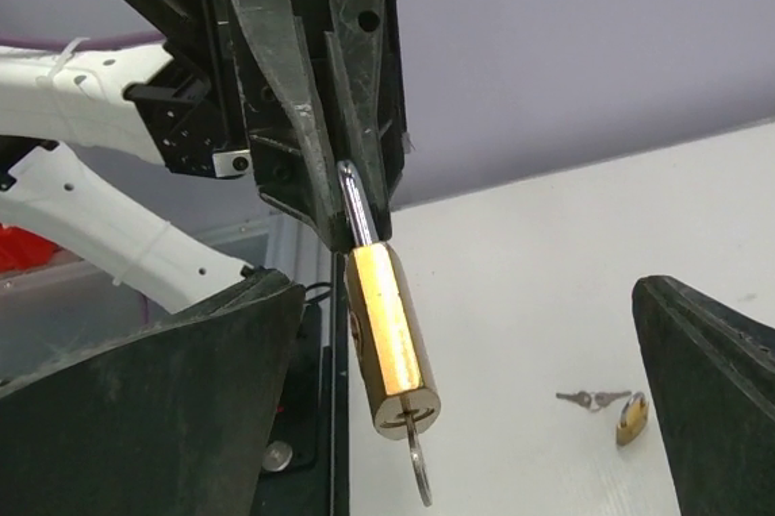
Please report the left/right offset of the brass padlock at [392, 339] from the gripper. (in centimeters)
left by 1.7 cm

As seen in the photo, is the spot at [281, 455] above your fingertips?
no

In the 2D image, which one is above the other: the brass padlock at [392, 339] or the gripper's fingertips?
the gripper's fingertips

